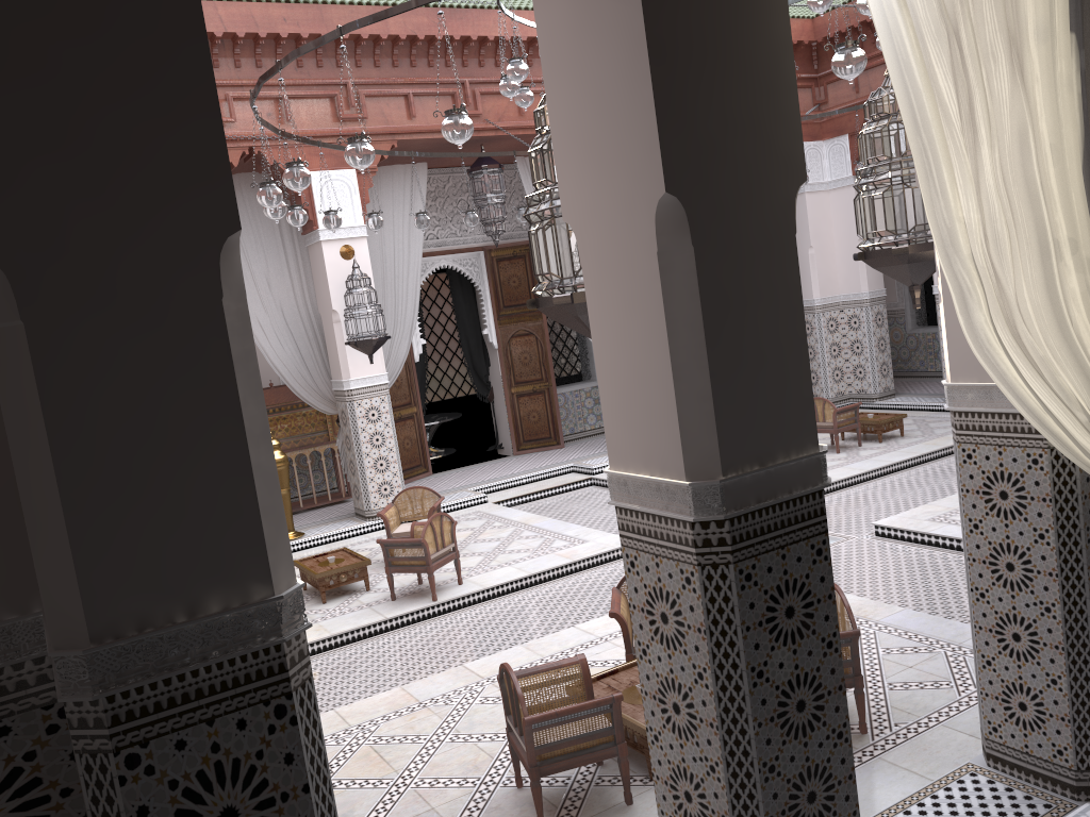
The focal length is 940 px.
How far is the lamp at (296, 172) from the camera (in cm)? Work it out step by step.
Endpoints: (293, 128), (304, 225)
Actual size ≈ 36.3 cm
Size in the image = √((304 - 293)² + (225 - 128)²) = 98 px
Distance from the camera = focal length · actual size / size in the image = 940 · 36.3 / 98 = 348.2 cm
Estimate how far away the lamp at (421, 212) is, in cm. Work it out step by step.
Endpoints: (411, 161), (427, 228)
Actual size ≈ 32.0 cm
Size in the image = √((427 - 411)² + (228 - 161)²) = 69 px
Distance from the camera = focal length · actual size / size in the image = 940 · 32.0 / 69 = 435.9 cm
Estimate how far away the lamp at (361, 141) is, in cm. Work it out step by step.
Endpoints: (344, 36), (350, 165)
Actual size ≈ 33.0 cm
Size in the image = √((350 - 344)² + (165 - 36)²) = 129 px
Distance from the camera = focal length · actual size / size in the image = 940 · 33.0 / 129 = 240.5 cm
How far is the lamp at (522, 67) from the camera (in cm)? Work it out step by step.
Endpoints: (513, 25), (525, 109)
Actual size ≈ 33.1 cm
Size in the image = √((525 - 513)² + (109 - 25)²) = 85 px
Distance from the camera = focal length · actual size / size in the image = 940 · 33.1 / 85 = 366.0 cm
